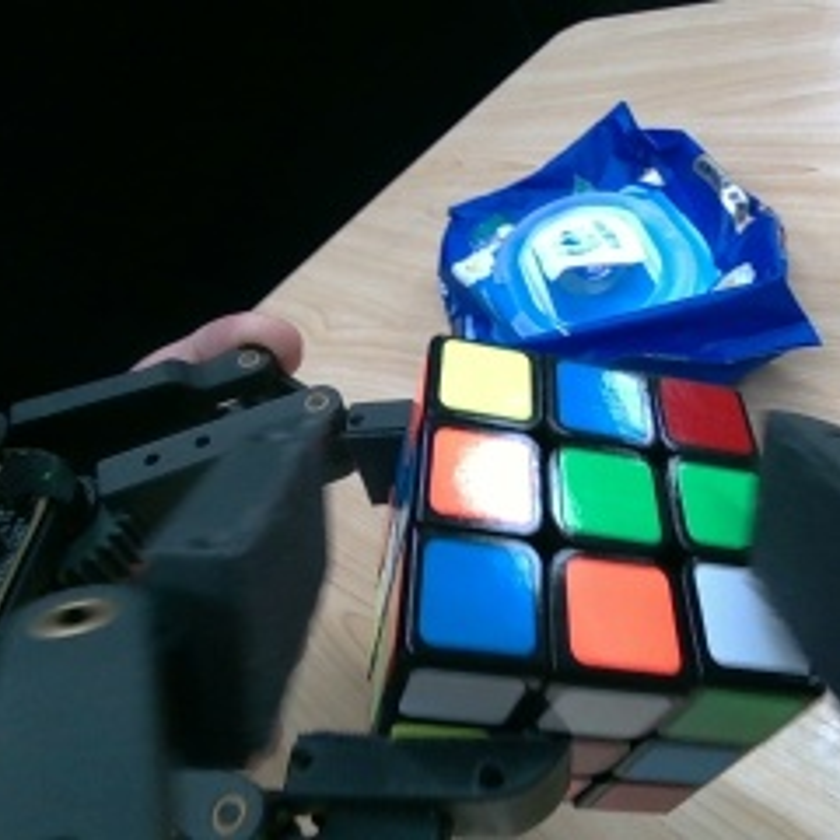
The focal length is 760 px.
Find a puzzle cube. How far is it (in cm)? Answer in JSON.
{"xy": [579, 624], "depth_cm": 9.9}
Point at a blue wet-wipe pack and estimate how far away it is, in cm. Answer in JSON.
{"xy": [617, 260], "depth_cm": 29.8}
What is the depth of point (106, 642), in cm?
6.2
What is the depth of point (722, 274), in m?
0.30
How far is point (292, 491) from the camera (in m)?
0.08
